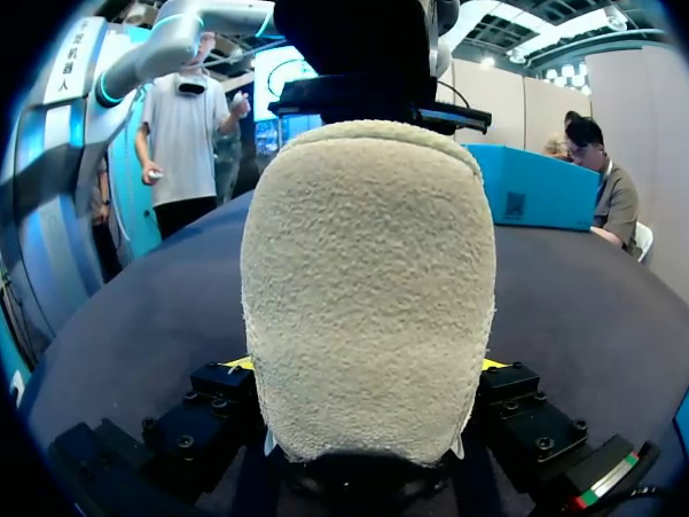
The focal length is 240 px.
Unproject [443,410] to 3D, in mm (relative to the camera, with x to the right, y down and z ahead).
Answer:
(25, 39, 49)

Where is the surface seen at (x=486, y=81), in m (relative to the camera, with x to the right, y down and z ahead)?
(1.298, -1.715, 1.542)

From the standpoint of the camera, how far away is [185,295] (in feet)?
0.712

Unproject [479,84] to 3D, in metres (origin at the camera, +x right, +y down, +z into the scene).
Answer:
(1.221, -1.673, 1.569)

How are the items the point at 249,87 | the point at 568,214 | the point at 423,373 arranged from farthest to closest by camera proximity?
the point at 249,87, the point at 568,214, the point at 423,373

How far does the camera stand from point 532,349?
0.123 metres

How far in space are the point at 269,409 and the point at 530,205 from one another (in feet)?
1.551

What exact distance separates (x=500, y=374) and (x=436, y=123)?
13.2 cm

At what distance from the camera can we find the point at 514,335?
0.457ft

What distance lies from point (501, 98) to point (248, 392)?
268.3 centimetres

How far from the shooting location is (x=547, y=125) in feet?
5.004

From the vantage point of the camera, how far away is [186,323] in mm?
175

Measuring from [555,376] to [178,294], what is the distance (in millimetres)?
345

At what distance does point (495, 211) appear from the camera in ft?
1.181

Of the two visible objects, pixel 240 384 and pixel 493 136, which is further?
pixel 493 136

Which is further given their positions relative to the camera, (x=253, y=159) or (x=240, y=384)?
(x=253, y=159)

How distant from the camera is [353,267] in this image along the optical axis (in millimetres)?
51

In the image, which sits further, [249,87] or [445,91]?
[249,87]

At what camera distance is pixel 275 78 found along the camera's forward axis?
4.819 feet

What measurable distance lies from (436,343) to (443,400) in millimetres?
17

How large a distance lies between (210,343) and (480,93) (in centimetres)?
256.9

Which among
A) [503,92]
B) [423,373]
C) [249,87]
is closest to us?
[423,373]

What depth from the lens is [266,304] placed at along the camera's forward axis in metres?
0.056
